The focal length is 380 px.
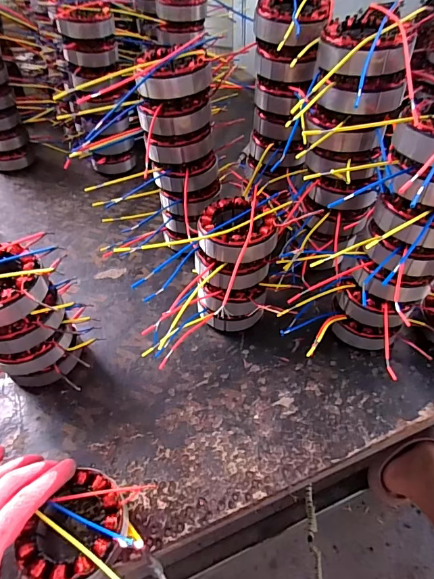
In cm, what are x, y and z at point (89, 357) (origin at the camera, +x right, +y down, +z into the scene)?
(-15.6, 8.3, 46.4)

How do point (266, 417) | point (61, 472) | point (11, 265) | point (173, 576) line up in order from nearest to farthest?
point (61, 472) < point (11, 265) < point (266, 417) < point (173, 576)

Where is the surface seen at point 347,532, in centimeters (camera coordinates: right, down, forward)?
(27.5, 51.2, 79.8)

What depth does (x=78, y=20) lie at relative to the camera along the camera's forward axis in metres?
0.573

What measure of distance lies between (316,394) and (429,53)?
68.3cm

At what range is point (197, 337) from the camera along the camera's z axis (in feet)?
1.606

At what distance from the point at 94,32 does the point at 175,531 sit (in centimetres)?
69.4

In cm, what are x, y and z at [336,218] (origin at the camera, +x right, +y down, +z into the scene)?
(15.0, -9.0, 47.6)

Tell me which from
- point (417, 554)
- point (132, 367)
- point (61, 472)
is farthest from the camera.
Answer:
point (417, 554)

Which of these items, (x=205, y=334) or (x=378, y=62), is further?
(x=205, y=334)

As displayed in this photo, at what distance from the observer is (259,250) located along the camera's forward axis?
1.310 ft

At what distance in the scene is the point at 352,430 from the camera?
1.319ft

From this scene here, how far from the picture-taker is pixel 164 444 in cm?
39.3

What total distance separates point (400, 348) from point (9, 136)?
760mm

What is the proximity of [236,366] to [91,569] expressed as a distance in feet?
0.778

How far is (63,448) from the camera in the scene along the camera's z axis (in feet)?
1.282

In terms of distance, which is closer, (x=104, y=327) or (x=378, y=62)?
(x=378, y=62)

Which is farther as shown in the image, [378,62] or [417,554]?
[417,554]

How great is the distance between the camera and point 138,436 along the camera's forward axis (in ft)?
1.310

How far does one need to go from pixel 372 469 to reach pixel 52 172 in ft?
2.777

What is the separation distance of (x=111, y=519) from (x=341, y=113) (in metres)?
0.444

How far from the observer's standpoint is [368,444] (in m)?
0.393

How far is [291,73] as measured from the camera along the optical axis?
452 mm
